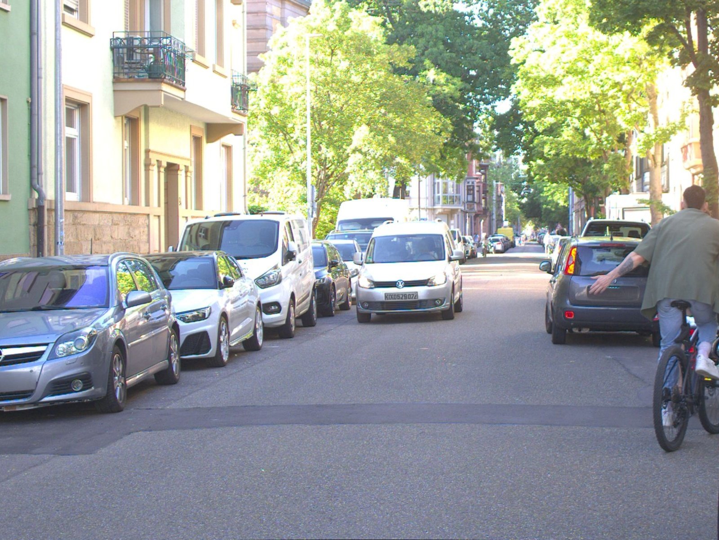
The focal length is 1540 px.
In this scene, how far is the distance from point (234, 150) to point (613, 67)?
15.6 metres

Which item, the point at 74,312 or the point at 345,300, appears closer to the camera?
the point at 74,312

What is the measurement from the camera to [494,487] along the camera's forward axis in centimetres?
938

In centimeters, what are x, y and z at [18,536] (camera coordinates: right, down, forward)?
(-180, 139, 813)

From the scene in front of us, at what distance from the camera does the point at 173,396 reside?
15.2 m

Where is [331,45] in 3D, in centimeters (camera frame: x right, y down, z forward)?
(-110, -882, 6097)

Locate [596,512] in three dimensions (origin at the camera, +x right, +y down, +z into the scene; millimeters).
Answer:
(1314, 1334, 8538)

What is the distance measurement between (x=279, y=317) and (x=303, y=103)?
41.9 meters

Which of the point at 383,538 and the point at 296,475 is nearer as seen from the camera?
the point at 383,538

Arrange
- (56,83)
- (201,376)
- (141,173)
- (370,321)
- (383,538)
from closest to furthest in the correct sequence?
(383,538) → (201,376) → (56,83) → (370,321) → (141,173)

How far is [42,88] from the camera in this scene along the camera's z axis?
25424mm

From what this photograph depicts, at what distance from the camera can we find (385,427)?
479 inches

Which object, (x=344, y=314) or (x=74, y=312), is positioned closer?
(x=74, y=312)

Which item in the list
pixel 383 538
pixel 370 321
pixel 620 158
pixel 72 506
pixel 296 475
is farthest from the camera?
pixel 620 158

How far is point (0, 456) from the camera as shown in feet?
36.2

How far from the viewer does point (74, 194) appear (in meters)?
26.3

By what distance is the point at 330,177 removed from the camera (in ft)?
211

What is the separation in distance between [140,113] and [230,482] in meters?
22.1

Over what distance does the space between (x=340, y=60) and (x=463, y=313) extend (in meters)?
35.8

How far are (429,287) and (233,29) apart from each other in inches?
465

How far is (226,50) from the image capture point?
35.1 metres

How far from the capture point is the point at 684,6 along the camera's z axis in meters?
31.6

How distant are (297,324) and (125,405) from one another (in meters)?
10.4
